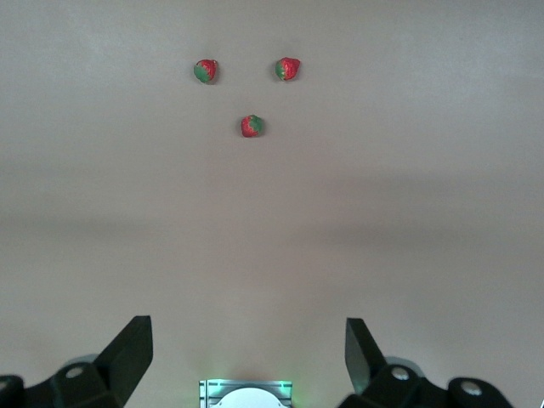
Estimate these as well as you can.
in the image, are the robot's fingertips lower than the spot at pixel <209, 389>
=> No
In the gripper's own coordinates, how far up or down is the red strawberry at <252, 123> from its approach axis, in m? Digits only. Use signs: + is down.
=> -0.144
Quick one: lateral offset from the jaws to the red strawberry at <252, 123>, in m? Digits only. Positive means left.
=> 0.020
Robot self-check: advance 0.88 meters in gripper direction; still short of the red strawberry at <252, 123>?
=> No
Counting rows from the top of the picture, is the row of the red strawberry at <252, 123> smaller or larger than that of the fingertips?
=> Smaller
